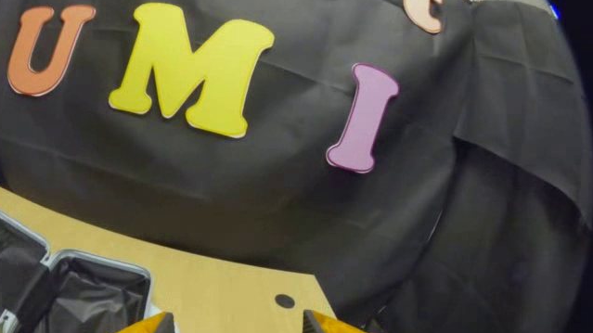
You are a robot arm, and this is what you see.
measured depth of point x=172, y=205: 0.678m
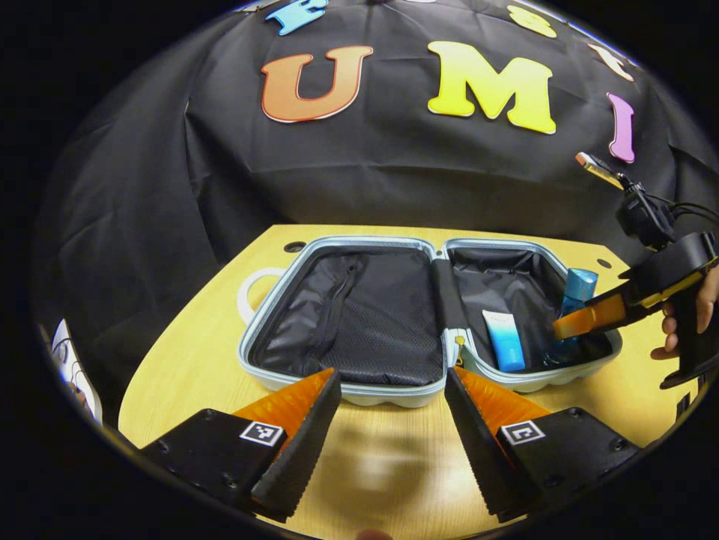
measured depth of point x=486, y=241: 0.392m
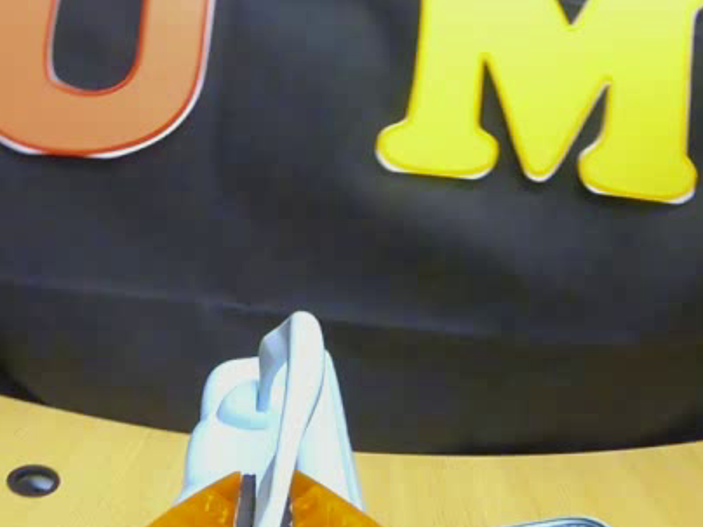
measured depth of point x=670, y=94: 0.478m
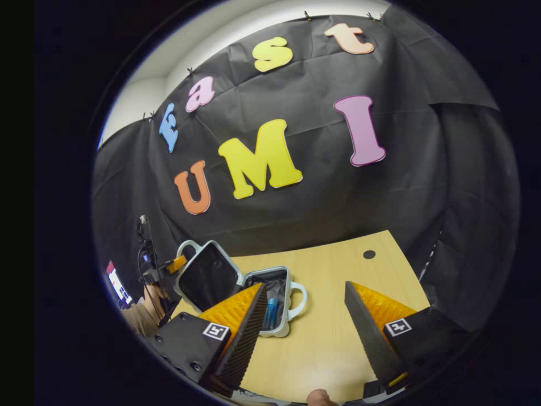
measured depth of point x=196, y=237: 1.135m
